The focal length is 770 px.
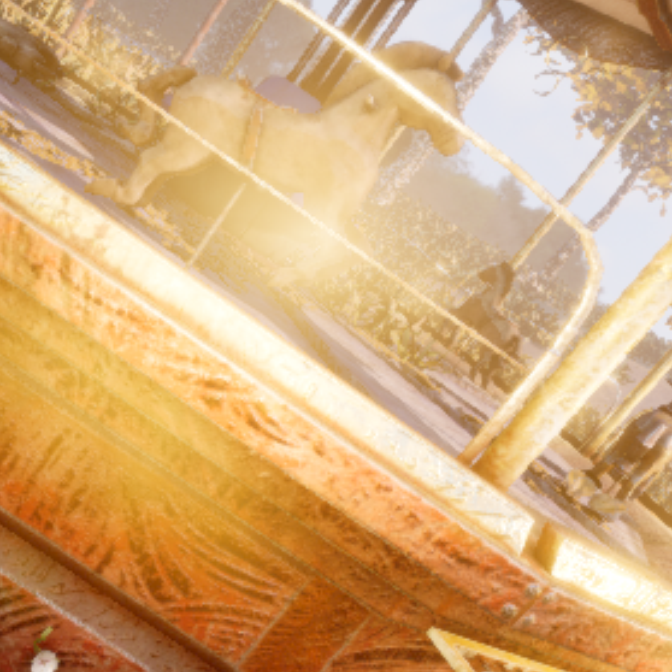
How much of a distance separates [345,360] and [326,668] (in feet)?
4.40

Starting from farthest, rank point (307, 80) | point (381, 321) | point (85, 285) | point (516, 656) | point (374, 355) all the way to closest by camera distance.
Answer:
point (381, 321), point (307, 80), point (374, 355), point (516, 656), point (85, 285)

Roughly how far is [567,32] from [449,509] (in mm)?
7987

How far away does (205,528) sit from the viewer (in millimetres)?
2142

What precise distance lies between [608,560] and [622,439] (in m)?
2.21

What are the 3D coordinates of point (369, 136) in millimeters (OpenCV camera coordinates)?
(81, -617, 2484)

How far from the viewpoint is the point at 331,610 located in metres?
2.30

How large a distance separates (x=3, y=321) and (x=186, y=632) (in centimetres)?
106

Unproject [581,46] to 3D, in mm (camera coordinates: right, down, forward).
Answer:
(2370, -2916, 8590)

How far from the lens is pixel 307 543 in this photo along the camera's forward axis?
202 cm

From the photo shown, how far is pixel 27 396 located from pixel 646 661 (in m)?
1.77

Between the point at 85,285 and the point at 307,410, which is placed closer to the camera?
the point at 85,285

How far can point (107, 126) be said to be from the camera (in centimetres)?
660

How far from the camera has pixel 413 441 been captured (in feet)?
5.78

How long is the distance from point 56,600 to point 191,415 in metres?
0.85

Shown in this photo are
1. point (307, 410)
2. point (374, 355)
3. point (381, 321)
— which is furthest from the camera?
point (381, 321)

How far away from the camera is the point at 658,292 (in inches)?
77.7

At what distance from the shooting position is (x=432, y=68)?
2499mm

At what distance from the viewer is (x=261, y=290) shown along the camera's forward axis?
12.0 ft

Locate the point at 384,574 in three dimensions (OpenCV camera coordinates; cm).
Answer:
(10, 58, 192)

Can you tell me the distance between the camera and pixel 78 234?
5.17ft

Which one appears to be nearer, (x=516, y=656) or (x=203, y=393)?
(x=203, y=393)

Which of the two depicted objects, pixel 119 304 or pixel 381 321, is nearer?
pixel 119 304
